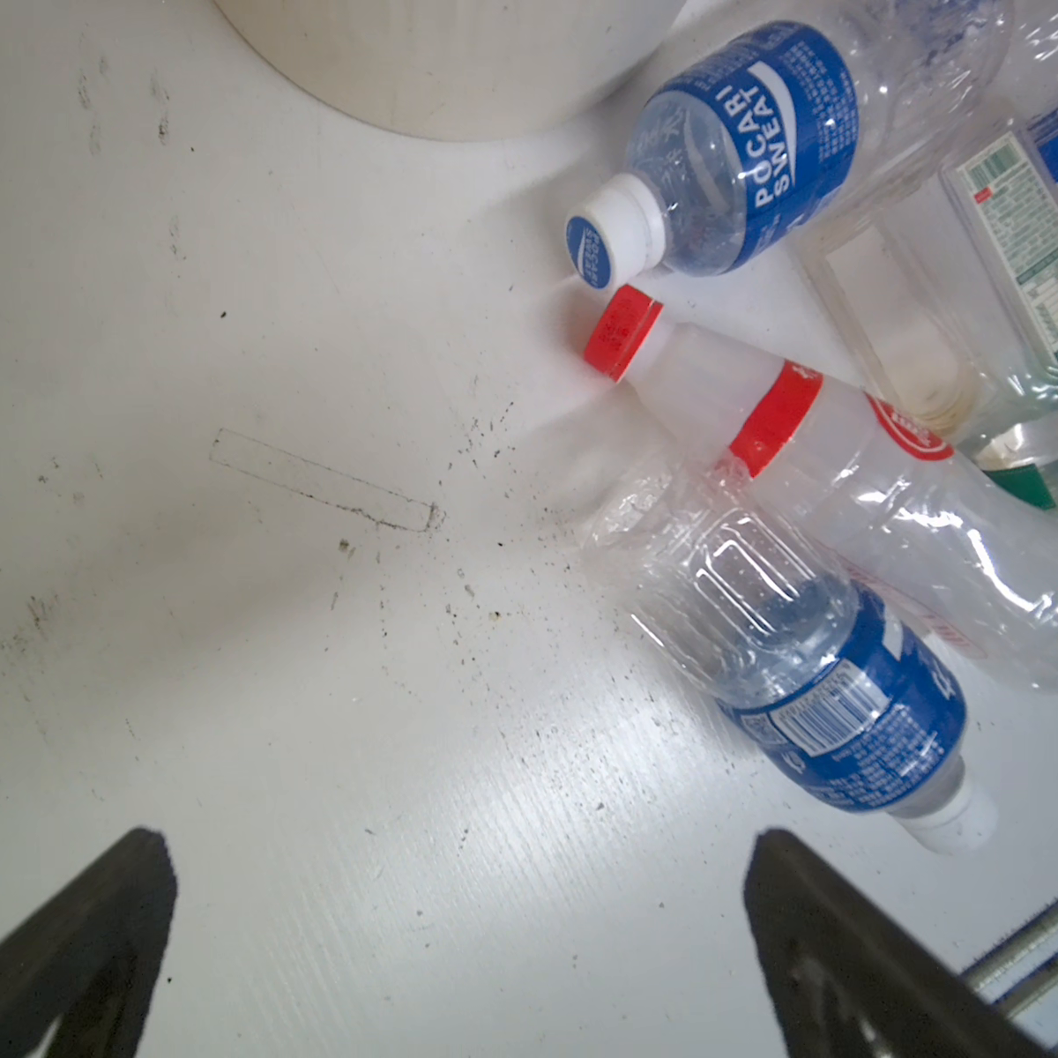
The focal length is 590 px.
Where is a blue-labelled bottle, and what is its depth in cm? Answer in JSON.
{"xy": [808, 663], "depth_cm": 17.9}
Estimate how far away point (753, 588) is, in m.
0.178
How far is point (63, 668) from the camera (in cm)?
20.7
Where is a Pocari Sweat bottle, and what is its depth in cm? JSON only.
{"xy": [825, 108], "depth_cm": 18.2}
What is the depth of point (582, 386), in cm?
23.4
